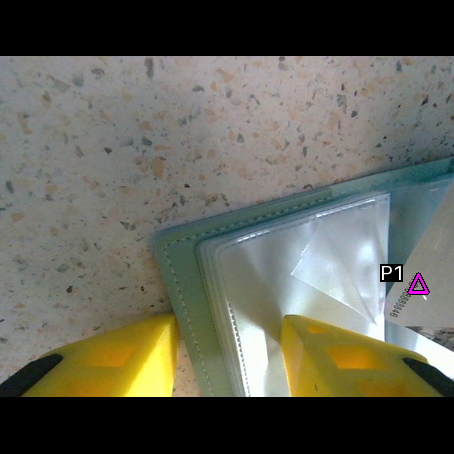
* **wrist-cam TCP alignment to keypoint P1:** 6.3 centimeters right and 1.4 centimeters up
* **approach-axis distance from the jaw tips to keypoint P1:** 0.7 centimeters
